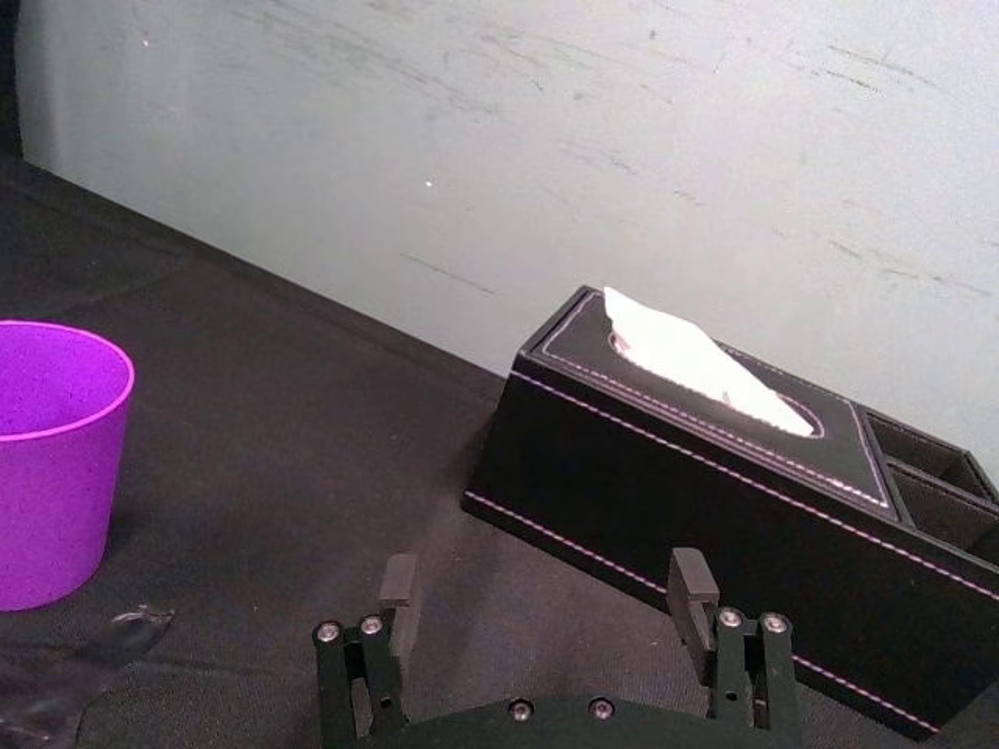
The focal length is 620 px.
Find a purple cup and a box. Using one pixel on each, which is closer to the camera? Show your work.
Purple cup: at (67, 381), depth ≈ 22.0 cm
Box: at (854, 529), depth ≈ 24.7 cm
Compare the depths: 22.0 < 24.7
Answer: purple cup
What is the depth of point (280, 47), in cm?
68.3
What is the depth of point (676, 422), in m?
0.259
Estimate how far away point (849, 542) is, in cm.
25.0
